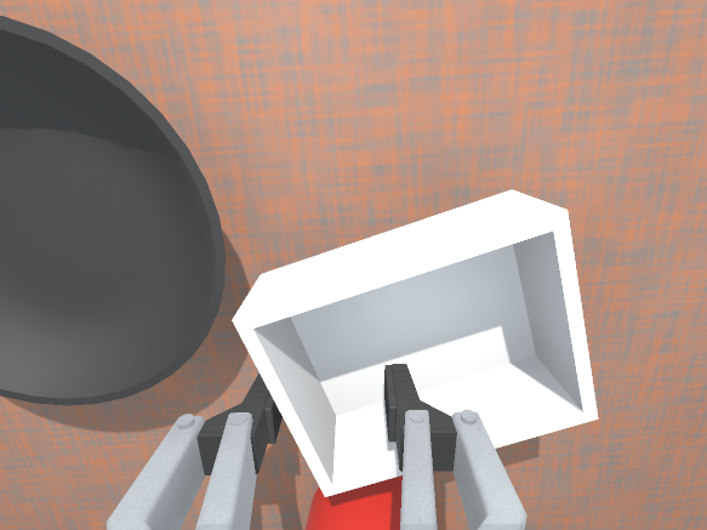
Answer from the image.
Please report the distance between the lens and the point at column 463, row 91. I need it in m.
~0.118 metres
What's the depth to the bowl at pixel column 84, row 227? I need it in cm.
~12.8 centimetres
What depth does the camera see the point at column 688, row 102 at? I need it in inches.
~4.7 inches
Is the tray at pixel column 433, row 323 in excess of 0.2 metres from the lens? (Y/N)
N
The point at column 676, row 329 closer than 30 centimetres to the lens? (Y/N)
Y
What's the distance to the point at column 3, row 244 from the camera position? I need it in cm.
~13.0 centimetres
